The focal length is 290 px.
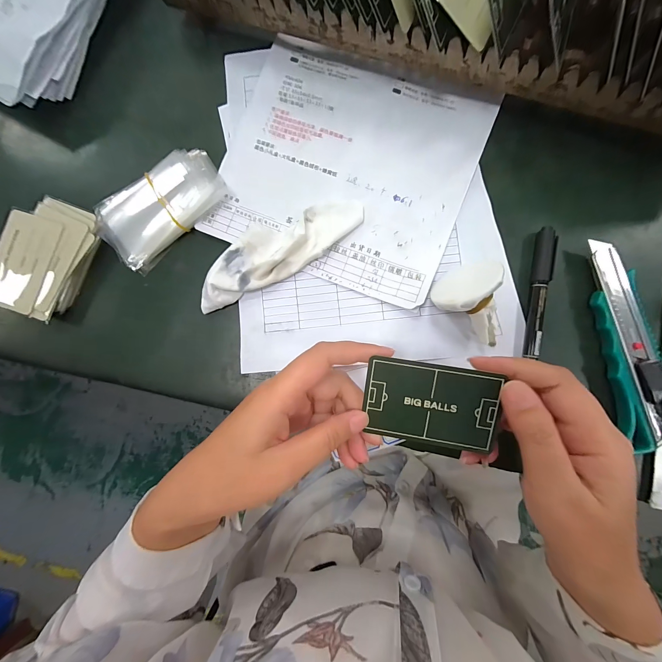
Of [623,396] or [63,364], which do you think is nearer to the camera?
[623,396]

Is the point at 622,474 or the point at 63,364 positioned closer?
the point at 622,474

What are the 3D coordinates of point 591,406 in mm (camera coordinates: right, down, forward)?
(141, 41, 158)

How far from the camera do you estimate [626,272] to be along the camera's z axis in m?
0.224

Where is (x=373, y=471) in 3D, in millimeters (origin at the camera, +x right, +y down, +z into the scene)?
(54, 178, 370)

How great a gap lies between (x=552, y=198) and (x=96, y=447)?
1420 millimetres

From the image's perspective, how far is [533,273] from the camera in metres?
0.238

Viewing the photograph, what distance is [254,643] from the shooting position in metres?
0.184

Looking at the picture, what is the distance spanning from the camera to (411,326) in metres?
0.244

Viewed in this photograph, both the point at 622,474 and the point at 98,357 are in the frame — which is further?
the point at 98,357

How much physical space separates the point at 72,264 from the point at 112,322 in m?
0.059

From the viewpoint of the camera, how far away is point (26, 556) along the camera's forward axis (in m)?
1.068

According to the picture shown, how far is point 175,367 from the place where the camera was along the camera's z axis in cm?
31.2

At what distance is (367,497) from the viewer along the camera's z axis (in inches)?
13.26

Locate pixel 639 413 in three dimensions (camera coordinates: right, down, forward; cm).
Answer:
(22.5, 6.0, 21.2)

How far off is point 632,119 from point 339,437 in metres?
0.318

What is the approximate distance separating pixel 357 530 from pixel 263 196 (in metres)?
0.342

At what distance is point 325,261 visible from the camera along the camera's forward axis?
252 millimetres

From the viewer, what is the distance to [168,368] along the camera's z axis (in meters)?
0.306

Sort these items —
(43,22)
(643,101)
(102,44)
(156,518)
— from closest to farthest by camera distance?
(156,518)
(643,101)
(43,22)
(102,44)

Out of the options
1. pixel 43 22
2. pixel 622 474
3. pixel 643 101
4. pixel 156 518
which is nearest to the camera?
pixel 622 474

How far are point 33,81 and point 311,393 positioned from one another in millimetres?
362

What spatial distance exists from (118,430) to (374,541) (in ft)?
3.785
